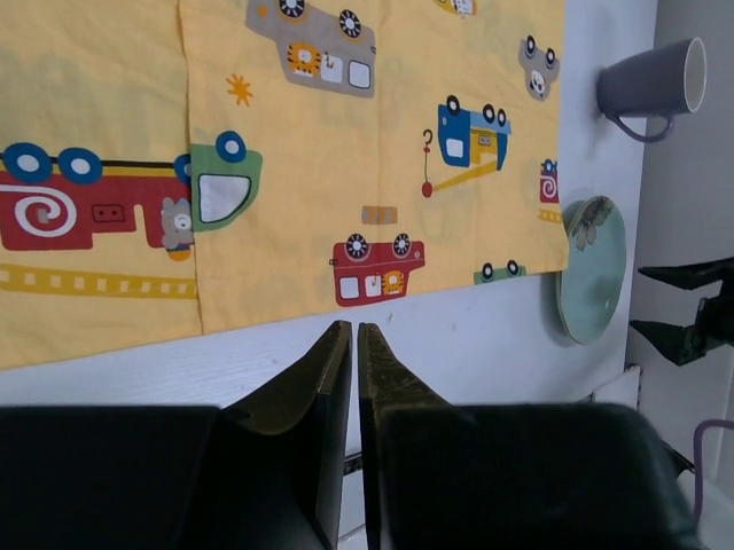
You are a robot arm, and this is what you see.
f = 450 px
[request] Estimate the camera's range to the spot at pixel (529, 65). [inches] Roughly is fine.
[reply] 19
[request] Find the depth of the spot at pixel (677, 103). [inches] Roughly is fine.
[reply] 20
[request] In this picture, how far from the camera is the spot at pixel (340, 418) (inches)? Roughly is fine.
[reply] 5
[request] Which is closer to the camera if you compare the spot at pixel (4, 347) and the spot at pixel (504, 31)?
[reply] spot at pixel (4, 347)
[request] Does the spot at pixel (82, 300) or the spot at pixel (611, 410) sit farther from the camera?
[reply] spot at pixel (82, 300)
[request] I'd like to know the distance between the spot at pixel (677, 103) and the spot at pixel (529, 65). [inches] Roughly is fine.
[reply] 8
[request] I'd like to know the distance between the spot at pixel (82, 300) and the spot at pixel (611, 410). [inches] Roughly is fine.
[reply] 10
